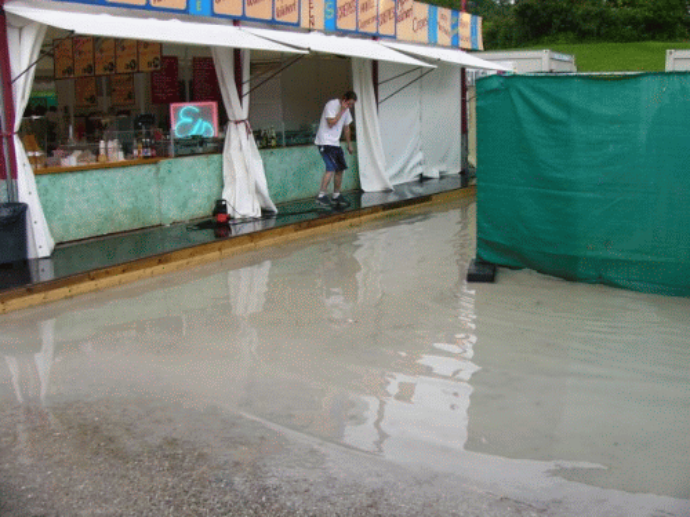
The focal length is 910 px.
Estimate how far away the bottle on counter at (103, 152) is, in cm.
1092.2
